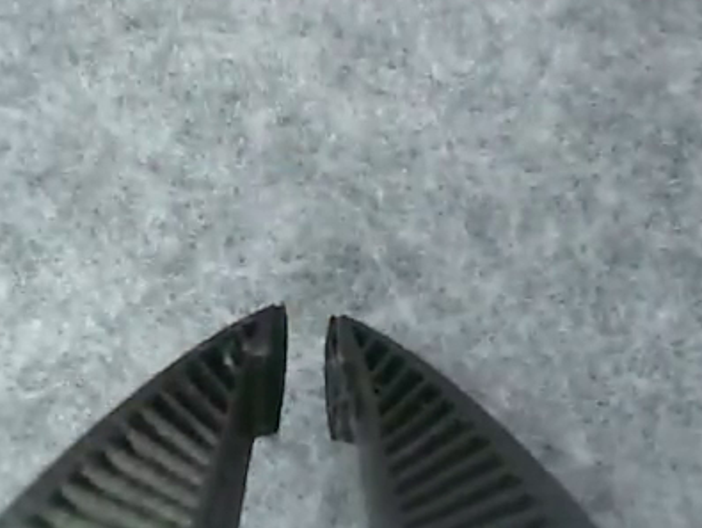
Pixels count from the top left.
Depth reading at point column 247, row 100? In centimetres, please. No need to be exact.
16 centimeters.

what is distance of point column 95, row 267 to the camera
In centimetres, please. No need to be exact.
16 centimeters.

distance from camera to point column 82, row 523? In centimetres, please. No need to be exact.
9 centimeters.

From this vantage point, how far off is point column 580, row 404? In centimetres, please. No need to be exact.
15 centimeters.

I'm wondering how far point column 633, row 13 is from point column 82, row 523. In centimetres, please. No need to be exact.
13 centimeters.

